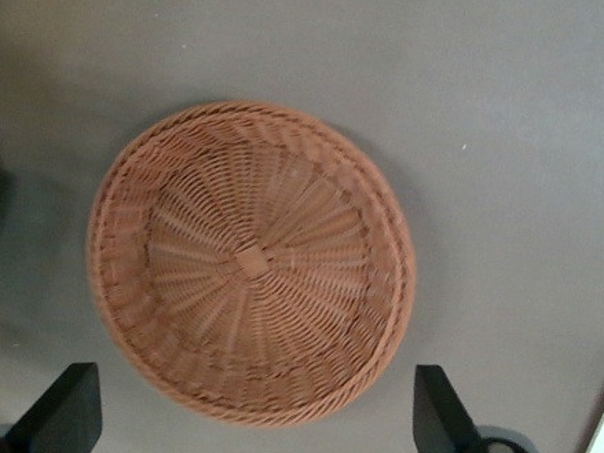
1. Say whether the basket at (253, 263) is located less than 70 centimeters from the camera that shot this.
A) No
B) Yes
B)
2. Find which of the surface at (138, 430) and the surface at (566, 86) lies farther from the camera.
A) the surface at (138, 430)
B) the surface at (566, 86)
A)
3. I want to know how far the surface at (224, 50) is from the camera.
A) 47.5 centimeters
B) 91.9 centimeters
A)
